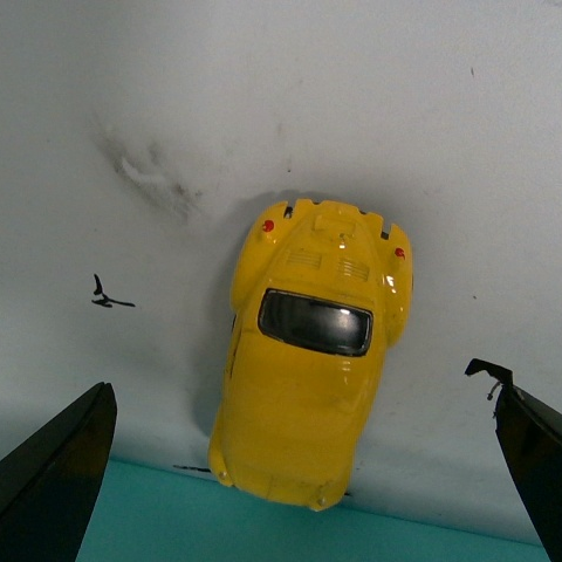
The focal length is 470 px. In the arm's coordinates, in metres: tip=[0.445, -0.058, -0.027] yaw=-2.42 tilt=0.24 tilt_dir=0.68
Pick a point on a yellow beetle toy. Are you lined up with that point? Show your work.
Yellow beetle toy: pixel (313, 353)
Spot straight below the gripper: (299, 366)
Gap right in the picture ≈ 0.003 m
Gap up in the picture ≈ 0.003 m
Picture right, in the arm's axes = (cos(yaw), sin(yaw)) = (cos(-2.42), sin(-2.42)) = (-0.751, -0.661)
Picture up, in the arm's axes = (-sin(yaw), cos(yaw)) = (0.661, -0.751)
Move = gap right · picture right + gap up · picture up = 0.003 · (-0.751, -0.661) + 0.003 · (0.661, -0.751) = (0.000, -0.004) m
New position = tip + move = (0.445, -0.058) + (0.000, -0.004) = (0.445, -0.062) m
Length of the move = √(0.000² + (-0.004)²) = 0.004 m
Lined up (within 0.02 m)? 0.004 < 0.02, so yes
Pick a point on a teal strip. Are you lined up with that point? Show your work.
Teal strip: pixel (232, 533)
Spot straight below the gripper: (299, 366)
Gap right in the picture ≈ -0.019 m
Gap up in the picture ≈ -0.091 m
Picture right, in the arm's axes = (cos(yaw), sin(yaw)) = (cos(-2.42), sin(-2.42)) = (-0.751, -0.661)
Picture up, in the arm's axes = (-sin(yaw), cos(yaw)) = (0.661, -0.751)
Move = gap right · picture right + gap up · picture up = -0.019 · (-0.751, -0.661) + (-0.091) · (0.661, -0.751) = (-0.046, 0.081) m
New position = tip + move = (0.445, -0.058) + (-0.046, 0.081) = (0.399, 0.023) m
Length of the move = √((-0.046)² + 0.081²) = 0.093 m
Lined up (within 0.02 m)? 0.093 ≥ 0.02, so no
